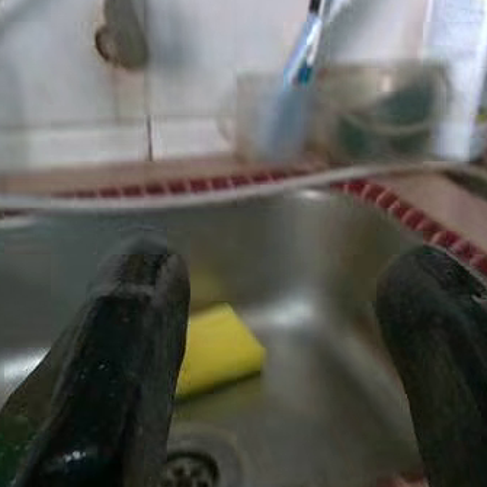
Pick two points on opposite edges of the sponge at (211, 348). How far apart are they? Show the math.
Real size ≈ 6.9 cm
Edges: (199, 313), (223, 383)
Size in the image = sqrt((223 - 199)^2 + (383 - 313)^2) = 74 px
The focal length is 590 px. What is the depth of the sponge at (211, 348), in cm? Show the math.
Distance from the camera = focal length * real size / size in the image = 590 * 6.9 / 74 = 55.0 cm
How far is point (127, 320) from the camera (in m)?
0.071
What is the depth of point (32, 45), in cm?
48.6
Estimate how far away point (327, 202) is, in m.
0.522
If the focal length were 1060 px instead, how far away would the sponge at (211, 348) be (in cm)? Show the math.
Distance from the camera = focal length * real size / size in the image = 1060 * 6.9 / 74 = 98.8 cm
